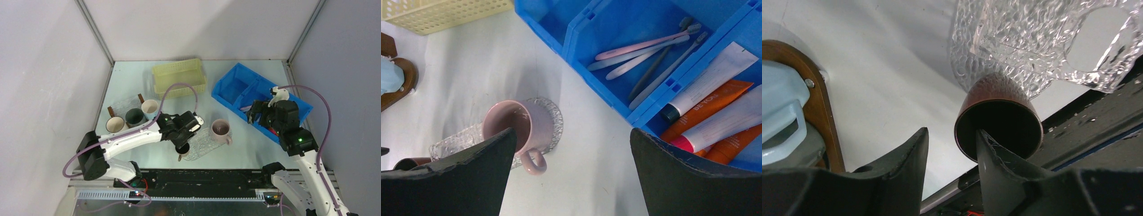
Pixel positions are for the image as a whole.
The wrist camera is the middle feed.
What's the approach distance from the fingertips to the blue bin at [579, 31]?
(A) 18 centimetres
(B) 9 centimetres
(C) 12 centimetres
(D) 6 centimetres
A
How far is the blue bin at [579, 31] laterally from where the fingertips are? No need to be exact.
1 centimetre right.
